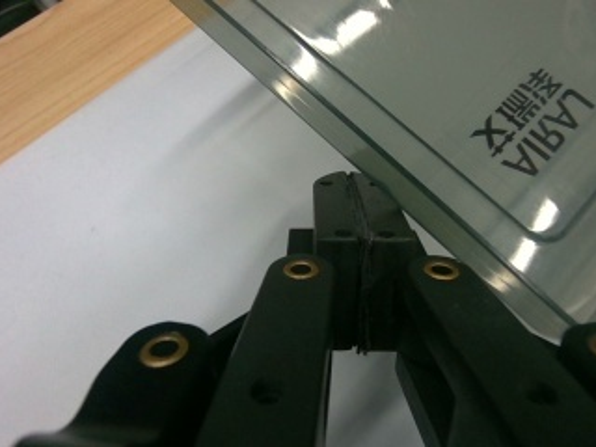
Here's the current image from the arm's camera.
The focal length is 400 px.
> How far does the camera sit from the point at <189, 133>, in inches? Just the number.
5.3
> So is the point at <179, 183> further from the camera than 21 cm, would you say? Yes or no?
No
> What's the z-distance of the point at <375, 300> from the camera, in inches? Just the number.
3.4
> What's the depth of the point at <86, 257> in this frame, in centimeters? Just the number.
12.0
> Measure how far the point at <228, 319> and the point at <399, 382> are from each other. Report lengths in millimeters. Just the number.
45
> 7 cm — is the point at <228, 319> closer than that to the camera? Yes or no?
No
